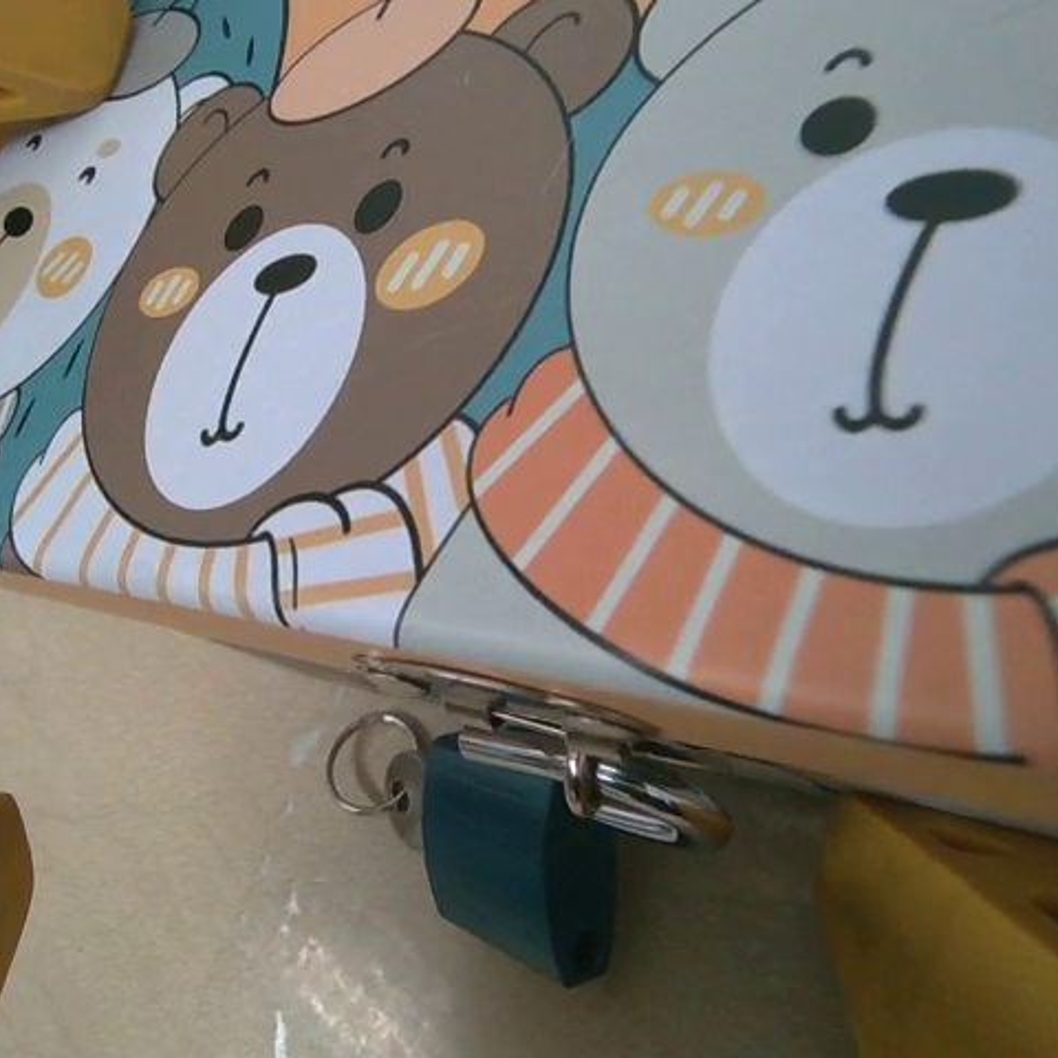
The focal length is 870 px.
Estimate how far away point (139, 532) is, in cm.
7.0
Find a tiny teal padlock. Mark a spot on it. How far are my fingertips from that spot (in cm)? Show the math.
Where the fingertips would meet: at (422, 836), depth ≈ 9.4 cm
Tiny teal padlock: at (521, 871), depth ≈ 8.9 cm
Forward = object depth − fingertip depth = 8.9 − 9.4 = -0.5 cm
Right of the fingertips ≈ 1.0 cm
Down from the fingertips ≈ 0.2 cm
Distance = √(forward² + right² + down²) = √((-0.5)² + 1.0² + 0.2²) = 1.1 cm
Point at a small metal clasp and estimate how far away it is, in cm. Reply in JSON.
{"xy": [613, 765], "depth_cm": 8.4}
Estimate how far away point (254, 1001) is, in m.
0.132
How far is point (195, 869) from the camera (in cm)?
14.7
